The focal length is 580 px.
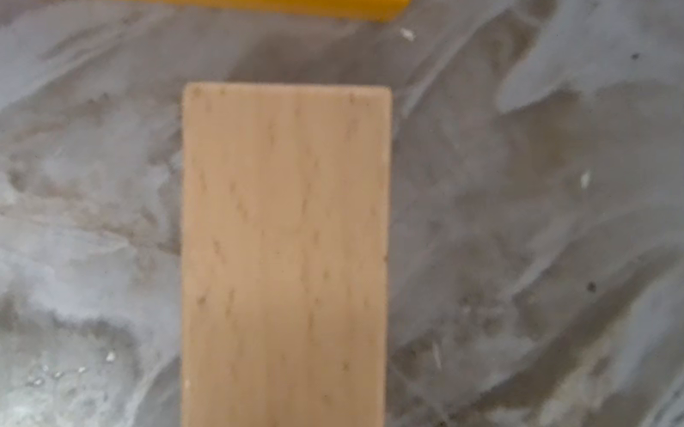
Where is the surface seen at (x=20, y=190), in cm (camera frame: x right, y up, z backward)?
(-5.7, 0.4, -9.5)

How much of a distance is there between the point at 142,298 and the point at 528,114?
0.247 ft

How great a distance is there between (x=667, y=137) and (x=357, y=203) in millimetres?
65

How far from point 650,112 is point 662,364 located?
43mm

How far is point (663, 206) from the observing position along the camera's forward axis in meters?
0.11

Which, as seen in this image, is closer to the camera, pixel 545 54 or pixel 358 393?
pixel 358 393

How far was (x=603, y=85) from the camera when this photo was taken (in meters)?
0.11

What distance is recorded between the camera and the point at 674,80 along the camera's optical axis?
110 millimetres

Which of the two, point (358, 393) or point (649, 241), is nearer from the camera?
point (358, 393)

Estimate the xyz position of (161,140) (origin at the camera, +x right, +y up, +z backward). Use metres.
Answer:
(-0.032, 0.012, -0.098)

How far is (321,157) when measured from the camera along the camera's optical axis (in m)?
0.08

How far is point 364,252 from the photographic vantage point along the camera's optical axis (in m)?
0.08

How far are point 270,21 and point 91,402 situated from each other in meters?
0.07

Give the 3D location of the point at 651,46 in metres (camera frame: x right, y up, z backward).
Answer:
(0.054, 0.028, -0.109)

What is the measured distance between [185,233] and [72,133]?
0.115 ft

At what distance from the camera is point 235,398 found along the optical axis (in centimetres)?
7.8

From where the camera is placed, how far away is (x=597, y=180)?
0.11 m

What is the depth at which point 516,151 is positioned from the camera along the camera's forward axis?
0.352ft

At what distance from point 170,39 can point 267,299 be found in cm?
4.7

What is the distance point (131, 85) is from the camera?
9.7cm

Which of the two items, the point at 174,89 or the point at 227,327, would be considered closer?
the point at 227,327
